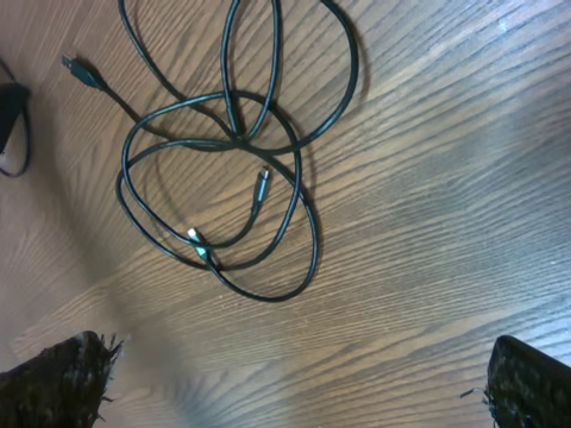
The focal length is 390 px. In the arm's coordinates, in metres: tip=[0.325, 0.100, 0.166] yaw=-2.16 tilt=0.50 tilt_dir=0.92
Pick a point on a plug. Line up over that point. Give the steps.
Plug: pixel (83, 70)
Spot straight below the gripper: (442, 172)
Gap right in the picture ≈ -0.329 m
Gap up in the picture ≈ 0.052 m
Picture right, in the arm's axes = (cos(yaw), sin(yaw)) = (cos(-2.16), sin(-2.16)) = (-0.556, -0.831)
Picture up, in the arm's axes = (-sin(yaw), cos(yaw)) = (0.831, -0.556)
Move = gap right · picture right + gap up · picture up = -0.329 · (-0.556, -0.831) + 0.052 · (0.831, -0.556) = (0.226, 0.244) m
Goal = tip + move = (0.325, 0.100) + (0.226, 0.244) = (0.551, 0.344) m
Length of the move = √(0.226² + 0.244²) = 0.333 m
Lined up before moving (within 0.02 m)? 0.333 ≥ 0.02, so no
